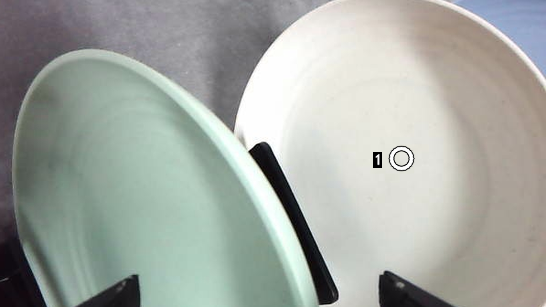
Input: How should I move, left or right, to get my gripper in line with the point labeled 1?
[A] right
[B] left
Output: A
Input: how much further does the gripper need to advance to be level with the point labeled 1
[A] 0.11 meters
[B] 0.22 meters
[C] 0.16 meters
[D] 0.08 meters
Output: A
